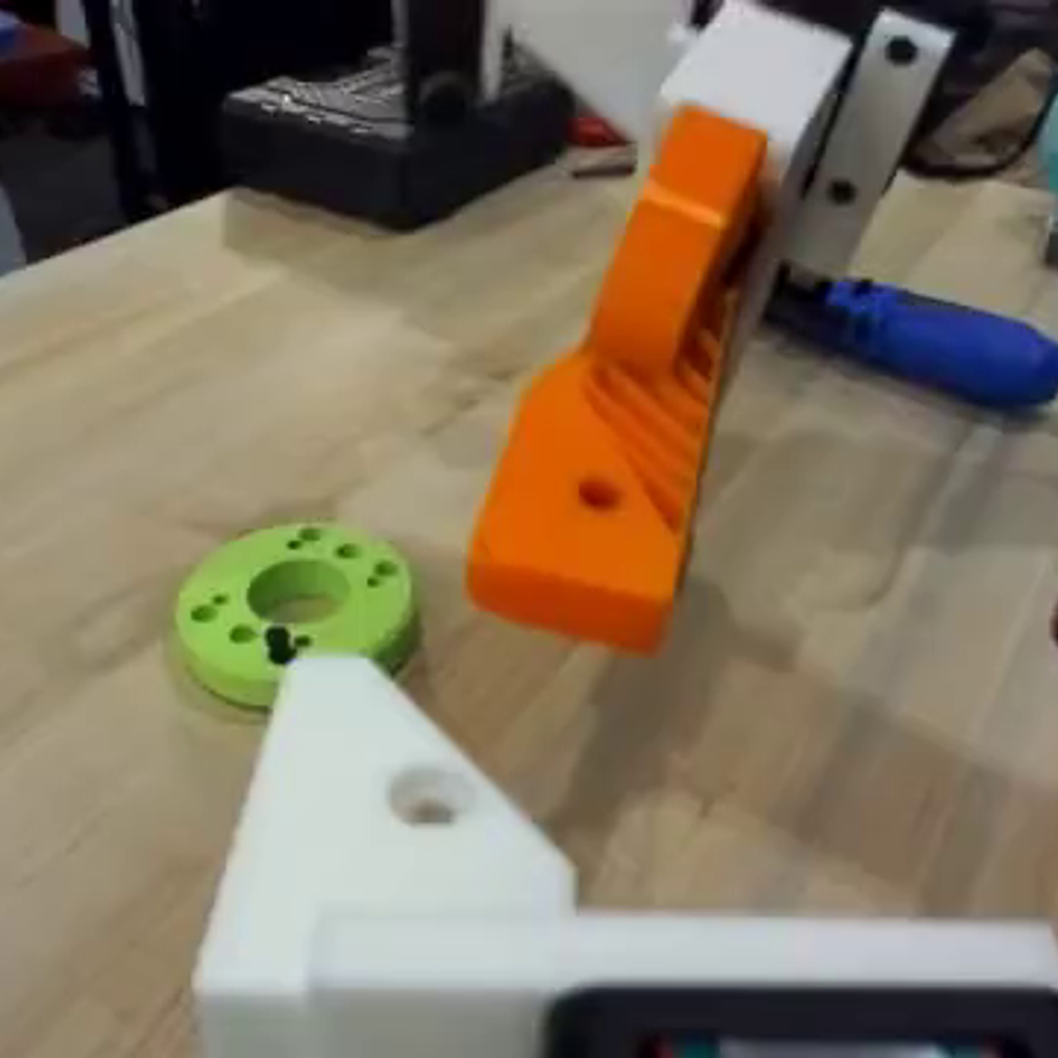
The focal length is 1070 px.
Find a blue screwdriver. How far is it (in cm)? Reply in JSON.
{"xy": [962, 351], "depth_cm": 56.5}
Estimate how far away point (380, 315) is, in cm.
63.4
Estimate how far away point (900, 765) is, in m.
0.380
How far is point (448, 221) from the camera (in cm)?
74.8
